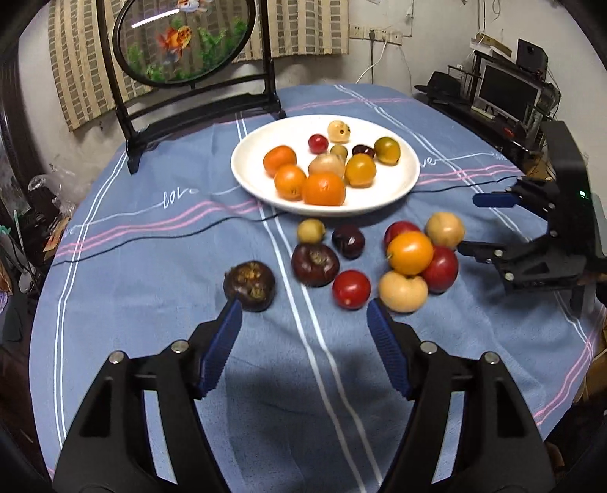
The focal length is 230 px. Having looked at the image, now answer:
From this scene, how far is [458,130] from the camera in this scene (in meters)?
0.41

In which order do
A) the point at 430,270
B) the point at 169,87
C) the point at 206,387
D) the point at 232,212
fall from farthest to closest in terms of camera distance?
the point at 169,87 → the point at 232,212 → the point at 430,270 → the point at 206,387

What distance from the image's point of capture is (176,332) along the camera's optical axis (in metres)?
0.17

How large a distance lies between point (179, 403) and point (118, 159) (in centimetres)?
59.9

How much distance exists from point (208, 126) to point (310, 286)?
45.7cm

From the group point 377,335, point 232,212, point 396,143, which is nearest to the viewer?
point 377,335

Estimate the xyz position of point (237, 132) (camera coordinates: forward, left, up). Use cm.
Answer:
(43.0, 13.6, 22.2)

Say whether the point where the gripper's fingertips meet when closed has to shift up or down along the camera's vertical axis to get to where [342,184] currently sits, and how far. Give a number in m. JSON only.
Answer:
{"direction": "up", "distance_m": 0.093}

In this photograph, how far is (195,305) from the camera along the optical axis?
0.618 feet

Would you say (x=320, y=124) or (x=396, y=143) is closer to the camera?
(x=396, y=143)

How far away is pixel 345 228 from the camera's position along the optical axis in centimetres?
21.9

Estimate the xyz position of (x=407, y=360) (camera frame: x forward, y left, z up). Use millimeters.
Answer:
(64, -34, -39)

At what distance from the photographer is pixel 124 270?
211 millimetres

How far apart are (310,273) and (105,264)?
259mm

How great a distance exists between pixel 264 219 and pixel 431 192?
0.22 m

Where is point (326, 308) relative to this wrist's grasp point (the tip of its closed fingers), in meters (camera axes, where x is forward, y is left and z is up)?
(0.058, -0.020, -0.022)

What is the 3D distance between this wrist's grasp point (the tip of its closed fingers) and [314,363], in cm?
6.2

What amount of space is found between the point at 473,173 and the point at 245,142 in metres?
0.38

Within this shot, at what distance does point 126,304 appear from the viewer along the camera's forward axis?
185 mm

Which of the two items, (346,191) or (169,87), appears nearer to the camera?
(346,191)

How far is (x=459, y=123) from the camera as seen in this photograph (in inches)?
34.81

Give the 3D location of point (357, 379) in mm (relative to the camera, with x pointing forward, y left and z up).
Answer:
(145, -39, -101)

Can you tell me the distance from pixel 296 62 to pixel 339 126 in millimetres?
891

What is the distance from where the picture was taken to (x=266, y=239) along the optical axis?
0.23 metres

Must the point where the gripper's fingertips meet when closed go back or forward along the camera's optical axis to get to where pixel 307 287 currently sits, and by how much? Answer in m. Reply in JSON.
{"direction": "forward", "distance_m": 0.073}

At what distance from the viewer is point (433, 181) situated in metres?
0.29

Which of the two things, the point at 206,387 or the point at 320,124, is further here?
the point at 320,124
